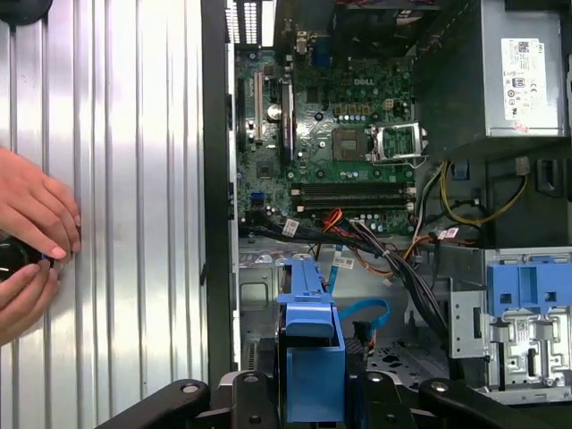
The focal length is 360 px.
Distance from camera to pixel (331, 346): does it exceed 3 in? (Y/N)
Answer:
Y
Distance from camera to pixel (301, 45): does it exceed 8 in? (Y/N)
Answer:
Y
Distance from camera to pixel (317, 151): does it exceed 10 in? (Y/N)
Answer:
Y
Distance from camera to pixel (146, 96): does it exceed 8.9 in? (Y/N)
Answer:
Y
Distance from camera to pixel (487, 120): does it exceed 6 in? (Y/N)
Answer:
Y
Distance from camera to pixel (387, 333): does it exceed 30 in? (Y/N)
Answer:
N
